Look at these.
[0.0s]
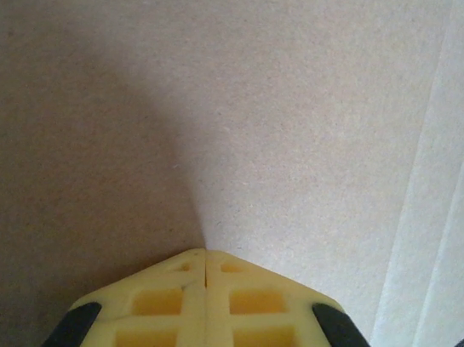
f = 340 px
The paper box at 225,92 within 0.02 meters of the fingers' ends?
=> No.
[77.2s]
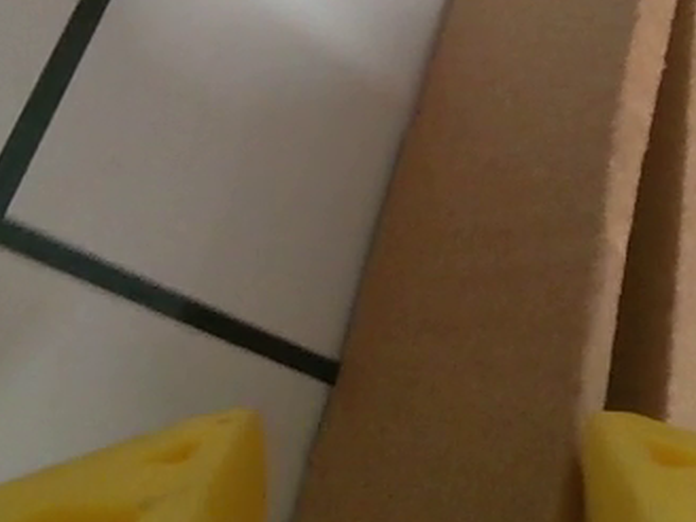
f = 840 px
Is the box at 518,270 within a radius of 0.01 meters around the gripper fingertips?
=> No.
